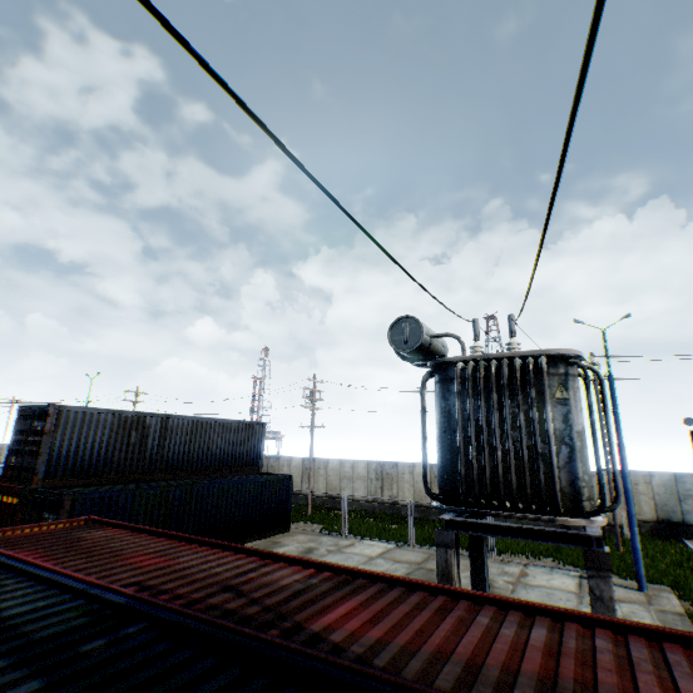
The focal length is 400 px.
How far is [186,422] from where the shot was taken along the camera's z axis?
20.6 m

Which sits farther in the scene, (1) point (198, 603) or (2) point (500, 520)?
(2) point (500, 520)

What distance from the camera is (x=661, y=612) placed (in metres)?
12.7

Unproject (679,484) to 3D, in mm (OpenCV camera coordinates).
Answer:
(19977, 8257, 24189)

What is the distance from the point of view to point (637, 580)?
14.7 metres

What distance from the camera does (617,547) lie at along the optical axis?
62.6 ft

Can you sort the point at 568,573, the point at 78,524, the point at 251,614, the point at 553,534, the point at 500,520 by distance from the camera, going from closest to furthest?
the point at 251,614
the point at 553,534
the point at 78,524
the point at 568,573
the point at 500,520

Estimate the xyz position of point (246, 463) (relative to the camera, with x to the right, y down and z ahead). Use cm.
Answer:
(-590, 687, 2399)

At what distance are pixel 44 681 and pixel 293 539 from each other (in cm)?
1911

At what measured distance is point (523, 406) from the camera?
7.20m

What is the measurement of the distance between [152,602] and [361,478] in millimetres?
27336

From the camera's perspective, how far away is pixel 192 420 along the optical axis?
2095 centimetres

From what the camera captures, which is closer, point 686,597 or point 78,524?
point 78,524

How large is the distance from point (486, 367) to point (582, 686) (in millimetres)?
4882

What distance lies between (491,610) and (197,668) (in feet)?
11.1

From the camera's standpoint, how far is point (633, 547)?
14912 mm

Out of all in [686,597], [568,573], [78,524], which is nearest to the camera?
[78,524]

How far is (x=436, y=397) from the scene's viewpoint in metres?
8.31

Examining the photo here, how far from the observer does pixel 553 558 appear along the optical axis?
18.6 m

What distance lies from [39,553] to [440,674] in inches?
276

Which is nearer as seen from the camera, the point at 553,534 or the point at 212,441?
the point at 553,534

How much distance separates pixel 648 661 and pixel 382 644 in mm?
2508

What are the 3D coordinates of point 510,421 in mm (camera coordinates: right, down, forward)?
(2761, 1264, 6766)
